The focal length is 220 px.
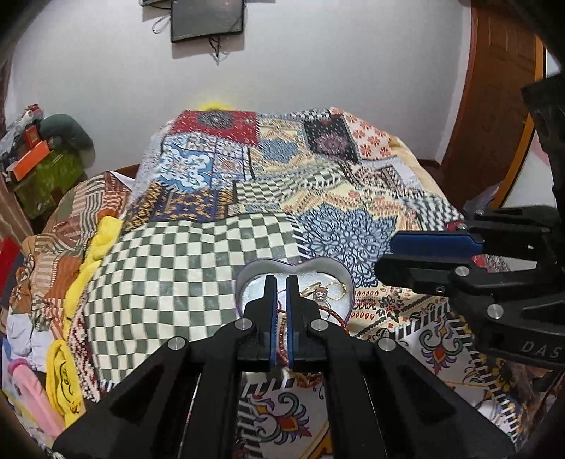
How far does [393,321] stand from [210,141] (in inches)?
19.44

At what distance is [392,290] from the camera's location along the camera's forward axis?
177 mm

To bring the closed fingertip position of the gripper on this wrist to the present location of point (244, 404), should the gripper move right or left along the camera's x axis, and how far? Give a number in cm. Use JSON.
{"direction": "left", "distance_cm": 2.9}

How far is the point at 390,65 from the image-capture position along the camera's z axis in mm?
1076

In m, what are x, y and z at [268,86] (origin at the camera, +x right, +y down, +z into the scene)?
(-0.088, -0.850, 1.110)

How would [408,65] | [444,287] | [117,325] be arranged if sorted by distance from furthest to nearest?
1. [408,65]
2. [117,325]
3. [444,287]

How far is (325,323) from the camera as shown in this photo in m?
0.078

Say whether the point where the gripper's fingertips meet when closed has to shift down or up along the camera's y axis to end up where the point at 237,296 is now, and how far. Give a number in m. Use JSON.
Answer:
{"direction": "down", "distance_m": 0.023}

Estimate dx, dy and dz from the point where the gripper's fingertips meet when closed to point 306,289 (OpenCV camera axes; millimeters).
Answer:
(20, 18, 49)

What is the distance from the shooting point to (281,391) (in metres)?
0.134

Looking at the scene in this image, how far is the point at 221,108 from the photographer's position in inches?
44.60

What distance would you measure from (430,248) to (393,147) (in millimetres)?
613

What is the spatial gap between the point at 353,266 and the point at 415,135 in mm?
1931

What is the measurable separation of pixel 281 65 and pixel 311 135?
797 mm

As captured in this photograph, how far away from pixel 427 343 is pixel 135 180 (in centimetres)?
58.7

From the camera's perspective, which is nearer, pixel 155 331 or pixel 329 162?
pixel 155 331

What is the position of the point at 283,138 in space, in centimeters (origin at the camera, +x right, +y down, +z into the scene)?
(0.2, -25.8, 59.2)

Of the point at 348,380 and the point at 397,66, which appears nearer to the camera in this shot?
the point at 348,380

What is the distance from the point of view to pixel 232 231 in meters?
0.236

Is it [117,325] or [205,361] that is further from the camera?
[117,325]

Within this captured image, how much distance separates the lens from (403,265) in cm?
9.6

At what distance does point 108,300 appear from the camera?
6.22 inches

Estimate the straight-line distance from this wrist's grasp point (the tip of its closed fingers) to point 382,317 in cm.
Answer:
9.7

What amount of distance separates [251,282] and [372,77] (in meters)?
1.590

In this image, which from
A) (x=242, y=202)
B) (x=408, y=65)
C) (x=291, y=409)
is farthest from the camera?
(x=408, y=65)

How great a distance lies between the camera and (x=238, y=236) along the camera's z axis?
0.233 metres

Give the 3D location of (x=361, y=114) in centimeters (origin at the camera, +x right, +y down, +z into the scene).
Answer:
(57.2, -82.5, 135.2)
